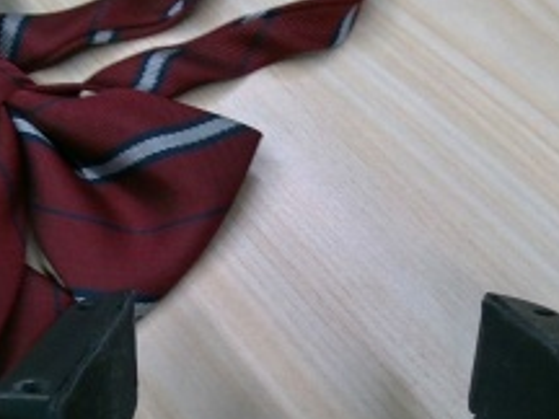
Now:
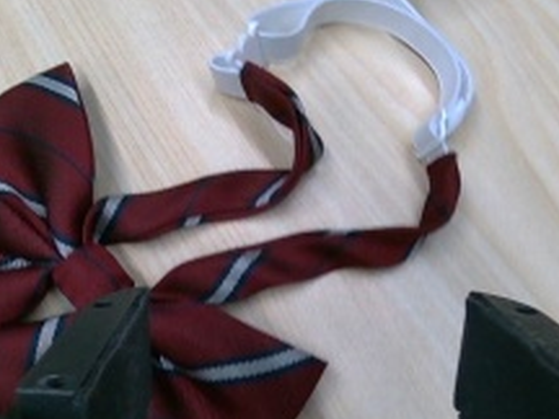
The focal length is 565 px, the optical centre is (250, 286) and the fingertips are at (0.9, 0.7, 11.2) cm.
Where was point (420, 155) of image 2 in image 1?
out of view
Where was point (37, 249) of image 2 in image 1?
out of view
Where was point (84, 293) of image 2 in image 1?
out of view
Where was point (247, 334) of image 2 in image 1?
[169, 106]
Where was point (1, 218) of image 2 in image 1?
out of view
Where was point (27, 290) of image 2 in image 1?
out of view
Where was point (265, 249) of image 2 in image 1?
[182, 48]
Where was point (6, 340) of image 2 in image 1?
out of view
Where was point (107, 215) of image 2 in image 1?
[8, 33]
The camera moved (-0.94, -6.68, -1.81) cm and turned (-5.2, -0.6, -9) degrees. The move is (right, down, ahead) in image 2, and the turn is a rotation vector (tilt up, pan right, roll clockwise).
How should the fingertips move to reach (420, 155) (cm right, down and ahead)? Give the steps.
In image 1: out of view, so can't triangulate
Depth by eye: about 17.1 cm
Right of the camera = (x - centre x) * depth / focal length = (420 - 250) * 17.1 / 565 = 5.1 cm
Down from the camera = (y - centre y) * depth / focal length = (155 - 286) * 17.1 / 565 = -4.0 cm
Offset = (right, down, depth) - fingertips = (5.1, -4.0, 17.1) - (0.9, 0.7, 11.2) = (4.2, -4.7, 5.9) cm
Between the fingers? no
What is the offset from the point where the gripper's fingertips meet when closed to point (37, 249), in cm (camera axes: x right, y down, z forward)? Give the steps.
In image 1: out of view, so can't triangulate
Depth by eye: about 14.7 cm
Right of the camera = (x - centre x) * depth / focal length = (37 - 250) * 14.7 / 565 = -5.5 cm
Down from the camera = (y - centre y) * depth / focal length = (249 - 286) * 14.7 / 565 = -1.0 cm
Offset = (right, down, depth) - fingertips = (-5.5, -1.0, 14.7) - (0.9, 0.7, 11.2) = (-6.4, -1.7, 3.5) cm
Between the fingers? no
